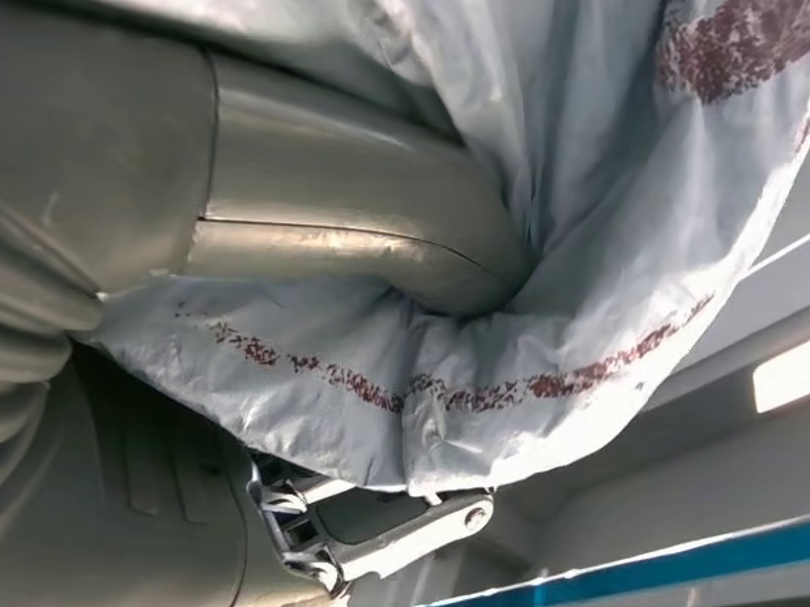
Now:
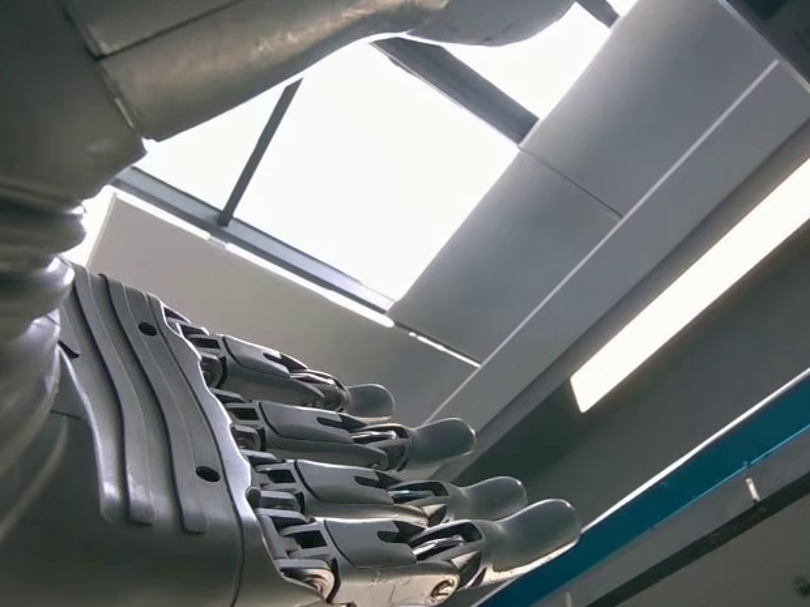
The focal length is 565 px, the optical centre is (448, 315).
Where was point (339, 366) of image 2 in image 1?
hidden
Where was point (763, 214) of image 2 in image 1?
out of view
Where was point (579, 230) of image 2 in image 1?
[804, 204]
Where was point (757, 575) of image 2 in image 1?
out of view
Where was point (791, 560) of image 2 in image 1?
out of view
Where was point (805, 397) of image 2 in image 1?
out of view
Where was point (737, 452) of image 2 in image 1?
out of view
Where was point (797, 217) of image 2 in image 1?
out of view
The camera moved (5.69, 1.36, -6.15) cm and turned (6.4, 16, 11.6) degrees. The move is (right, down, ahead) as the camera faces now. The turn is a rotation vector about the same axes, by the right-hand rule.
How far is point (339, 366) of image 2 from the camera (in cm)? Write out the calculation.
Same point in image 1: hidden, so can't triangulate
Depth ≈ 373.3 cm
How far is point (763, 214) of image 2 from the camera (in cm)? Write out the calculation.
Same point in image 1: out of view, so can't triangulate
Depth ≈ 184.0 cm
